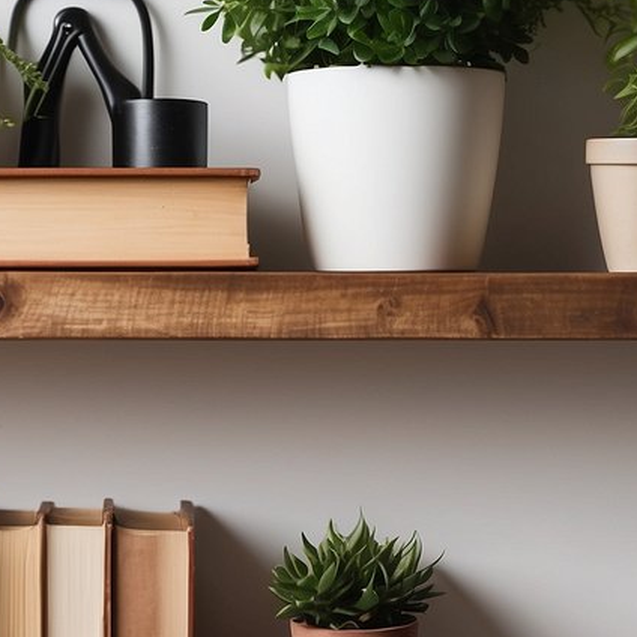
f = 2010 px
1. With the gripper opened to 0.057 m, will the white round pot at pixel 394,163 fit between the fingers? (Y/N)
N
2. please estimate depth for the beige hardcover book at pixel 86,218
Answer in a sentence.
The z-distance from the camera to the beige hardcover book at pixel 86,218 is 1.20 m.
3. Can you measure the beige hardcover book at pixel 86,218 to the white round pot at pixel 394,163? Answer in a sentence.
The beige hardcover book at pixel 86,218 and the white round pot at pixel 394,163 sit about 0.19 m from each other.
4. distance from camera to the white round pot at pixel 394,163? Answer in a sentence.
Measured from the camera, the white round pot at pixel 394,163 is 1.22 m away.
